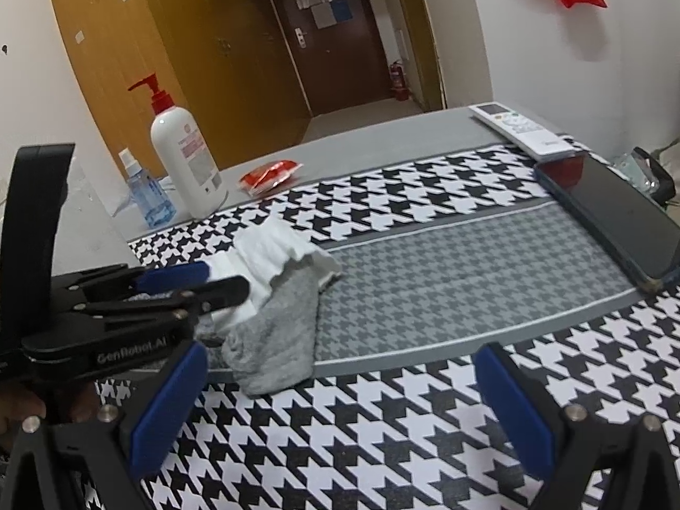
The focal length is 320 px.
- Working up from the photo's lower edge, would the white remote be met sooner than the grey sock at <268, 352>?
A) no
B) yes
- A
- Does the white remote sit sideways between the grey sock at <268, 352> and the image's left edge?
A) no
B) yes
- A
- If someone pokes the left side of the grey sock at <268, 352> from the camera's perspective, does it slide closer or farther with respect to the white remote?
A) farther
B) closer
- B
- If the items were listed from top to bottom as they appear in the image, would the white remote come after the grey sock at <268, 352>?
A) no
B) yes
- A
